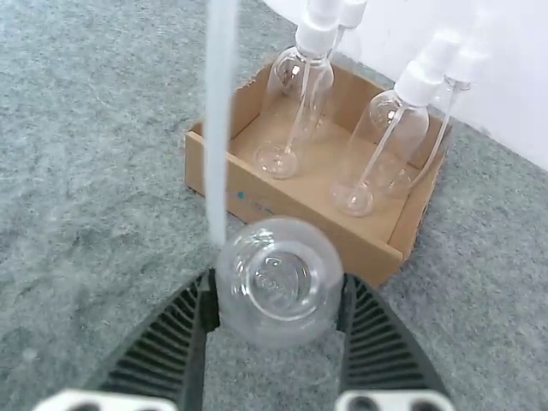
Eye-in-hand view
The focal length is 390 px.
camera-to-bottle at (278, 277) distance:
125 mm
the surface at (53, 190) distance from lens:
256 mm
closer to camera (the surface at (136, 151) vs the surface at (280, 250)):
the surface at (280, 250)
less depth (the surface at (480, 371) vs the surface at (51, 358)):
the surface at (51, 358)
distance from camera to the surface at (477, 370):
249 mm
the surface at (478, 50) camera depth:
238 mm
